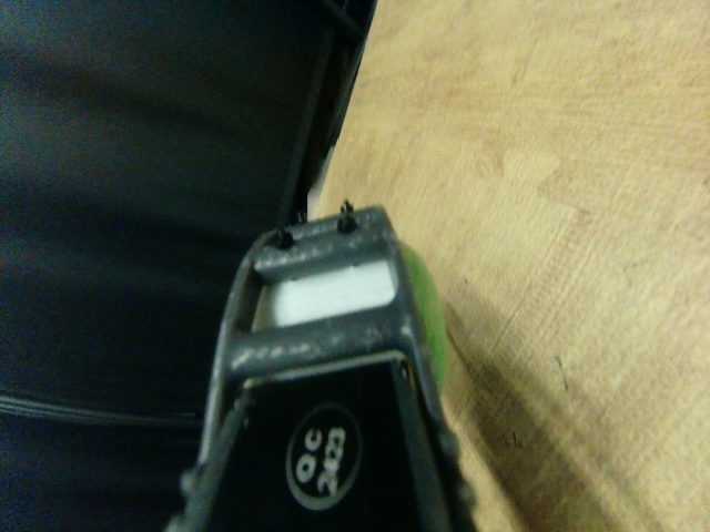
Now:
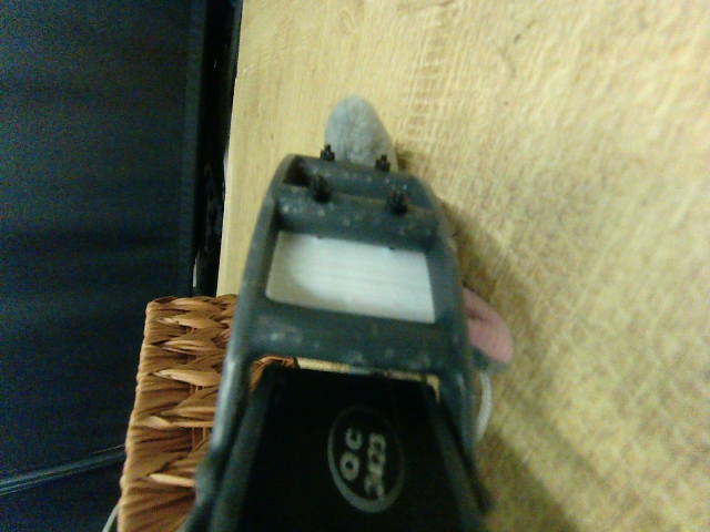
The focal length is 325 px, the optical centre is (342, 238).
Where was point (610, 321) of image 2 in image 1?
[676, 451]
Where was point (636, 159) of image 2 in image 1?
[697, 368]
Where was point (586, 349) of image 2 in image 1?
[657, 460]
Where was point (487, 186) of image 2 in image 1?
[606, 346]
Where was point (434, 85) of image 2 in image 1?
[568, 260]
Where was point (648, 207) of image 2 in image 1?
[699, 395]
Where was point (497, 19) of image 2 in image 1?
[622, 243]
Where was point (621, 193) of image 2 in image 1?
[687, 383]
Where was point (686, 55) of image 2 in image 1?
out of view
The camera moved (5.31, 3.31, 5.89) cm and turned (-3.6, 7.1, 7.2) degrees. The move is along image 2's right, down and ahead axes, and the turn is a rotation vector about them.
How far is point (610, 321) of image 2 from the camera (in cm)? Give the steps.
Match in image 1: (676, 451)
Lens distortion: too large to triangulate
Estimated depth ≈ 5.4 cm
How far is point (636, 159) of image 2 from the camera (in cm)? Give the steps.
Match in image 1: (697, 368)
Lens distortion: too large to triangulate
Estimated depth ≈ 5.2 cm
